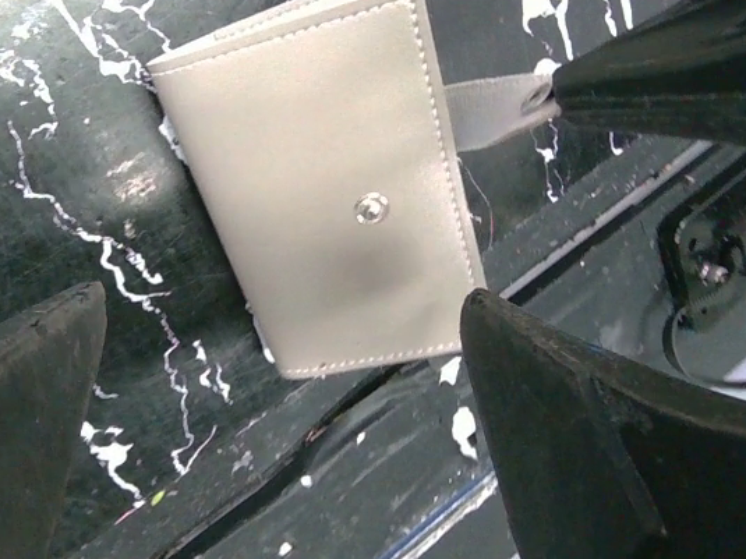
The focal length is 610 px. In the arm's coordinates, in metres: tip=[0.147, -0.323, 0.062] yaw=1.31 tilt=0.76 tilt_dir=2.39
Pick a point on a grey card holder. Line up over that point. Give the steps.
Grey card holder: at (303, 92)
Where the gripper would land: (234, 265)
Error right in the picture ≈ 0.011 m
Error up in the picture ≈ 0.051 m
Picture right, in the arm's axes = (cos(yaw), sin(yaw)) = (cos(1.31), sin(1.31)) = (0.258, 0.966)
Picture up, in the arm's axes = (-sin(yaw), cos(yaw)) = (-0.966, 0.258)
Move = error right · picture right + error up · picture up = 0.011 · (0.258, 0.966) + 0.051 · (-0.966, 0.258) = (-0.046, 0.024) m
New position = tip + move = (0.147, -0.323) + (-0.046, 0.024) = (0.101, -0.299) m
Distance to move = √((-0.046)² + 0.024²) = 0.052 m
Lined up already (within 0.02 m)? 0.052 ≥ 0.02, so no
